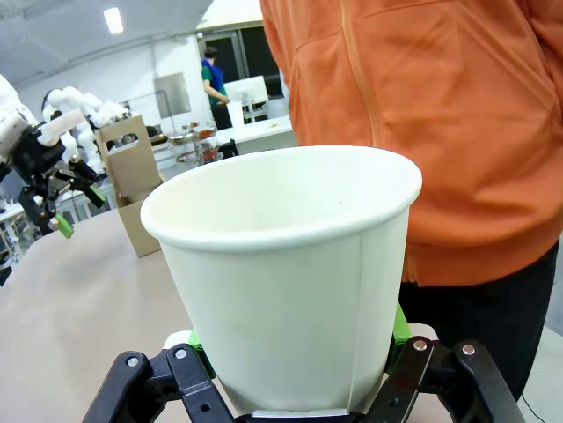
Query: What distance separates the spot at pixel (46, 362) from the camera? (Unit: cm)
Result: Estimated at 28.3 cm.
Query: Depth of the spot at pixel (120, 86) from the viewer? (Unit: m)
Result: It's about 5.219 m away.
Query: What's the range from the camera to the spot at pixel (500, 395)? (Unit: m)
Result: About 0.064 m from the camera.
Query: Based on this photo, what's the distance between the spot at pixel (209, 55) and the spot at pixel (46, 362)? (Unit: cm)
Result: My estimate is 435.0 cm.
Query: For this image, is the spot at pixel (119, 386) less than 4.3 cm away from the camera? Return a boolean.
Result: False
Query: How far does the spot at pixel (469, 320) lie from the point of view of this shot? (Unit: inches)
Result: The depth is 13.2 in.
